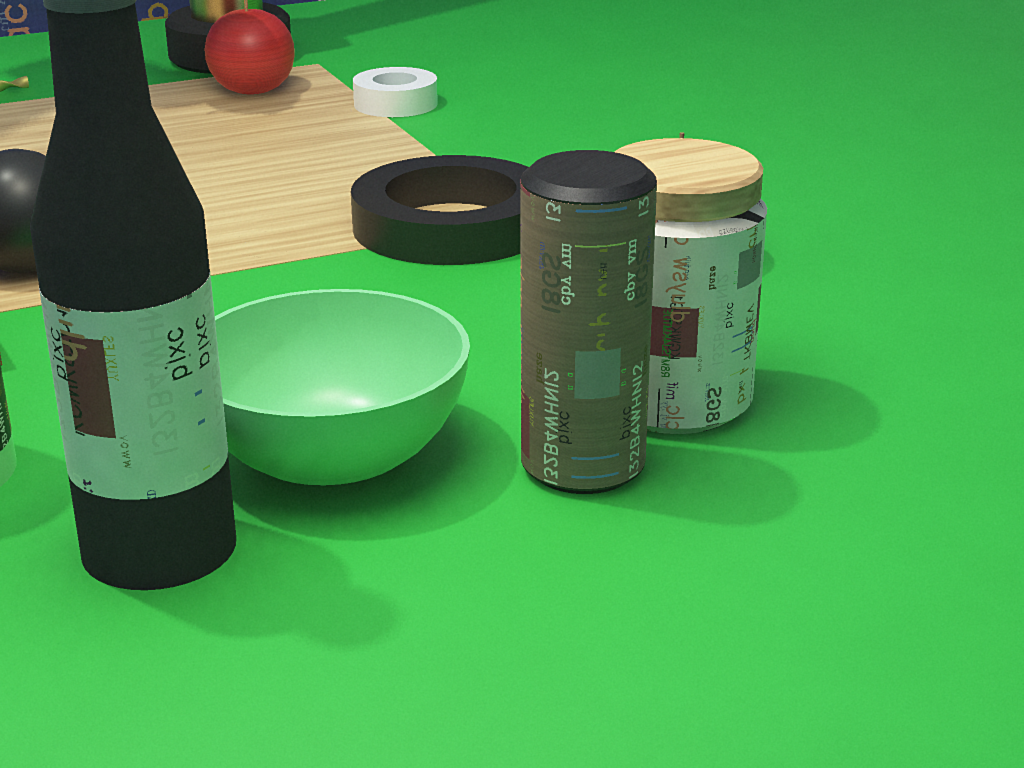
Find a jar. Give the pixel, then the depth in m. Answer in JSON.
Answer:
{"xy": [703, 281], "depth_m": 0.656}

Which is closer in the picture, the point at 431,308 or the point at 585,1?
the point at 431,308

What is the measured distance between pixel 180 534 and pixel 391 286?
11.26 inches

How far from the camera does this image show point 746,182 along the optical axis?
25.59 inches

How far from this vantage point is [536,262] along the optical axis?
0.608 metres

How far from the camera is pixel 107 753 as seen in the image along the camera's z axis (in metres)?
0.508

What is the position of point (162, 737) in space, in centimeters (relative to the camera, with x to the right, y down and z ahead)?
(-11.5, 11.6, 51.5)

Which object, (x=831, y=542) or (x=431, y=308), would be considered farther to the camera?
(x=431, y=308)

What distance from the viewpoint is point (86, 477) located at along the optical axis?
57.3cm

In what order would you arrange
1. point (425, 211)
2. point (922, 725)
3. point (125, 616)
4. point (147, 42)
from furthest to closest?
point (147, 42), point (425, 211), point (125, 616), point (922, 725)

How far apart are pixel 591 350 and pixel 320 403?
0.151 metres

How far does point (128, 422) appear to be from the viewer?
557mm

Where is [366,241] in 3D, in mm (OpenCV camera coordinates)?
(-82, -80, 884)

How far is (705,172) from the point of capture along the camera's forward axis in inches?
25.90

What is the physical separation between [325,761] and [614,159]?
0.850ft

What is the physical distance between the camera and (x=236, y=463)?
67.4 cm

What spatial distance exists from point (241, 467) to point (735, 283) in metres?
0.225

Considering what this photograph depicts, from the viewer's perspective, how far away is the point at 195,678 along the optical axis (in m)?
0.542
